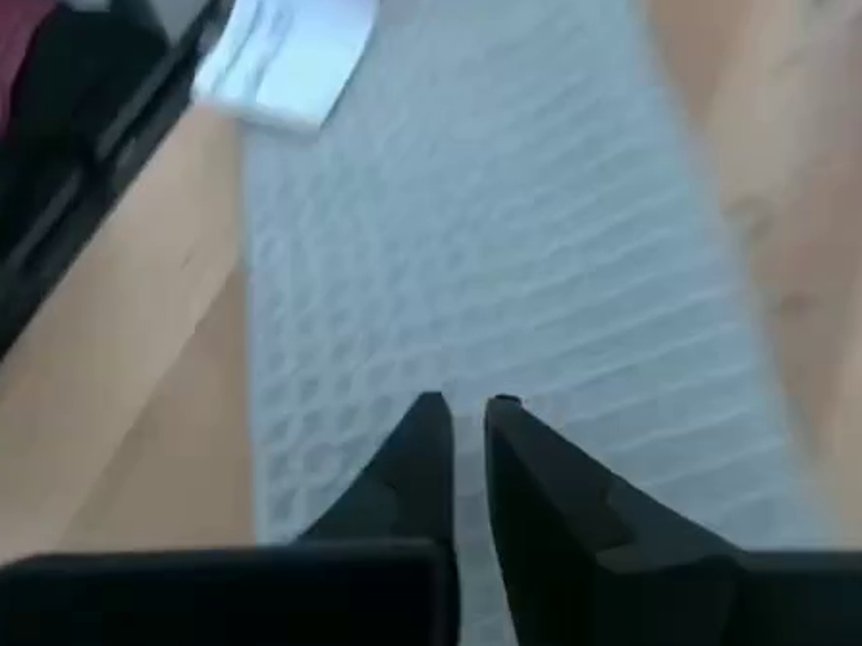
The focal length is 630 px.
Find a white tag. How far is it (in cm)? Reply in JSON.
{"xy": [284, 45], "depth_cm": 15.9}
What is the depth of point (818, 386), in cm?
13.3
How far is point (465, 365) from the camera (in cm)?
14.1
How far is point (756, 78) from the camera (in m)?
0.17
